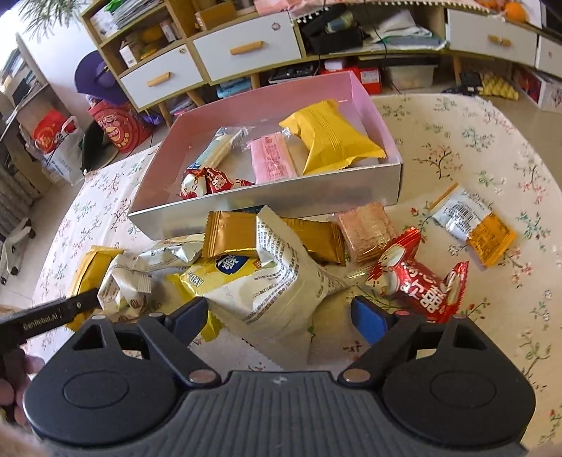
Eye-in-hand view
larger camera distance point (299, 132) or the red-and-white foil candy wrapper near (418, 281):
point (299, 132)
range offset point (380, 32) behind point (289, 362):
518 mm
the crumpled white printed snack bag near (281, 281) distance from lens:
124 mm
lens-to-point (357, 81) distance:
261 mm
